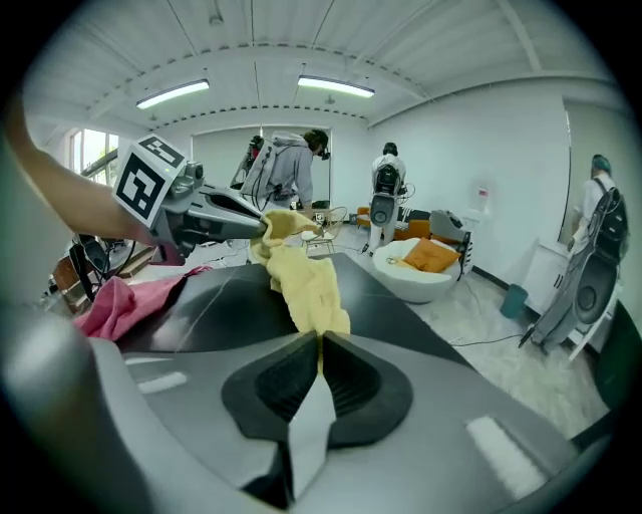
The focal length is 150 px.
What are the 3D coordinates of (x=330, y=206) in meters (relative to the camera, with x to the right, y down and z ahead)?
(0.297, -1.404, 4.175)

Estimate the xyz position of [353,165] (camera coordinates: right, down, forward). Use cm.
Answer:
(92.8, -251.1, 379.3)

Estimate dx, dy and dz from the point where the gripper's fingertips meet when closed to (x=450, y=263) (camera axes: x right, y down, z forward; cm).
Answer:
(122.5, 1.7, 105.3)

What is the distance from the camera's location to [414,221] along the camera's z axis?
2.203m

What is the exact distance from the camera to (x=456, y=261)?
3.795ft

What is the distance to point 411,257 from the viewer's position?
155.9 centimetres

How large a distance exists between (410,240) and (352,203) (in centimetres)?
280.6

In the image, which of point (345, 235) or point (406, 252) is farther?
point (345, 235)

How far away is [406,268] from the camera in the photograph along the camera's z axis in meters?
1.384

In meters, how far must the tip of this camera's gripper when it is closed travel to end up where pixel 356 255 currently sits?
2.255

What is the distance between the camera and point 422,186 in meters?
2.438

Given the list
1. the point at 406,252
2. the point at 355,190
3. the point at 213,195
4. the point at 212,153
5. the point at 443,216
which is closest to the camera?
the point at 213,195

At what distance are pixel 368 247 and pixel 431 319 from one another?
1455 millimetres

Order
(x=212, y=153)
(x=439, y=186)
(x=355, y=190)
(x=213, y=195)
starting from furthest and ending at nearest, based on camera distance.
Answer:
(x=355, y=190)
(x=212, y=153)
(x=439, y=186)
(x=213, y=195)

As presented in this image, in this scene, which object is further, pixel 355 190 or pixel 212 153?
pixel 355 190

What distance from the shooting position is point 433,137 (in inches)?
74.71

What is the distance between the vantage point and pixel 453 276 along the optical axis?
3.578 ft

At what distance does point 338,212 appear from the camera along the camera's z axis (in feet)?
13.799

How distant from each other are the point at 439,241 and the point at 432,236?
5.40 inches

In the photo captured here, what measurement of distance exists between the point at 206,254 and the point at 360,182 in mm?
4152

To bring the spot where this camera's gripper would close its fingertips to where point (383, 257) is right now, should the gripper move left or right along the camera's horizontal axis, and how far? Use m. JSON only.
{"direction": "right", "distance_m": 0.746}

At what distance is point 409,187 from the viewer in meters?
2.734

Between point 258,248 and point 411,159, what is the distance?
3.580m

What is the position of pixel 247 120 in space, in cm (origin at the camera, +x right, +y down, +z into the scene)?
(-172.7, -320.9, 269.7)

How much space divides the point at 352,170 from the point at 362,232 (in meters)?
1.841

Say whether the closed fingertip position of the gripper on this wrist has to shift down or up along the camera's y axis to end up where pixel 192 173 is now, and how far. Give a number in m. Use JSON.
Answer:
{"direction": "up", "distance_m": 0.158}

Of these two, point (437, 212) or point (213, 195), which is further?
point (437, 212)
